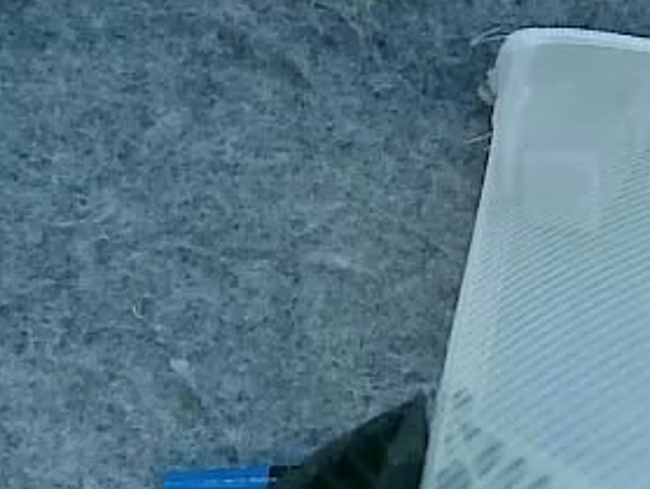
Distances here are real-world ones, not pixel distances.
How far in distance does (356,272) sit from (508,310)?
0.04 meters

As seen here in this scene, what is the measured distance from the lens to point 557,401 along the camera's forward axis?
23.3cm

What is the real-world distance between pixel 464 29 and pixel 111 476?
139 millimetres

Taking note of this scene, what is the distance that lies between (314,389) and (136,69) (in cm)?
9.0

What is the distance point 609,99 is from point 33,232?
143 millimetres

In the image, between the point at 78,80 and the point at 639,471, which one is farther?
the point at 78,80

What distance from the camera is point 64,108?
0.27 m

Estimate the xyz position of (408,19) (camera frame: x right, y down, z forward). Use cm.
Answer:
(2.1, -5.6, 26.7)

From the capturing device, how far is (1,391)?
0.865ft

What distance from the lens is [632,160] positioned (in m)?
0.25

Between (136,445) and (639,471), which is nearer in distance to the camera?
(639,471)

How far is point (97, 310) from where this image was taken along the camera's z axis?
264 millimetres

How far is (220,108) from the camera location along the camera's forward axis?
0.877 ft

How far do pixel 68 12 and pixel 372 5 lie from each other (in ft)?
0.24

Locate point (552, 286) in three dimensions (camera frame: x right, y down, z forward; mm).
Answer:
(53, 10, 240)

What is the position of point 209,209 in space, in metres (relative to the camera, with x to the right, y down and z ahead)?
(-0.028, -0.009, 0.265)

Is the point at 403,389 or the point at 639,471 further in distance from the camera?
the point at 403,389

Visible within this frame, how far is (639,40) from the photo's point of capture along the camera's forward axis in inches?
10.28

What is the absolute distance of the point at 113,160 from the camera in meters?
0.27

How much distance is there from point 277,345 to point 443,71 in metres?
0.08

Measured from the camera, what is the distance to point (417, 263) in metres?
0.26
